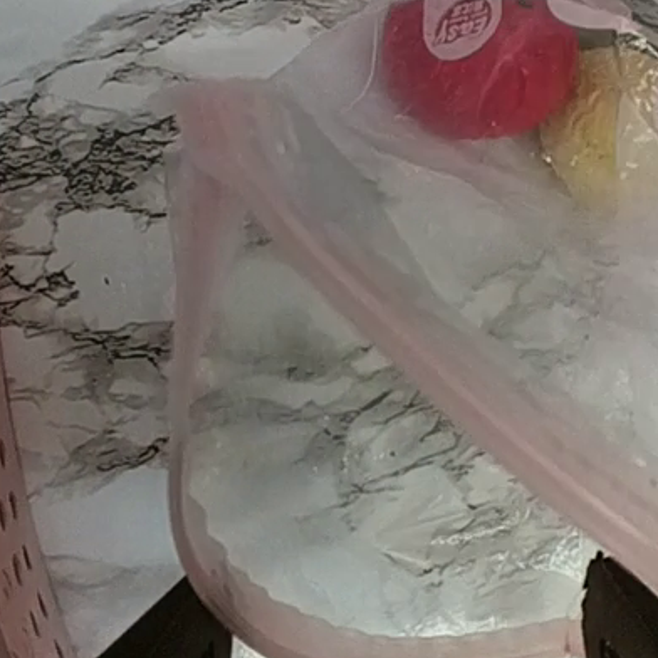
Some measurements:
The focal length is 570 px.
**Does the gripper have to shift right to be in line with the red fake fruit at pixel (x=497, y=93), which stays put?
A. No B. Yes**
B

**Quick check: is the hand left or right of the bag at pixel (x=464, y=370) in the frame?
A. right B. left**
B

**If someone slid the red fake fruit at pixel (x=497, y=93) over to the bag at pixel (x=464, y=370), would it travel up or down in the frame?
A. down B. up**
A

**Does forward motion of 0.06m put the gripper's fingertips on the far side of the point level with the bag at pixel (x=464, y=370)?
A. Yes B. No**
B

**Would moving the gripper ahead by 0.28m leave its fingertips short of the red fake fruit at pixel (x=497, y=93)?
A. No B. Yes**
A

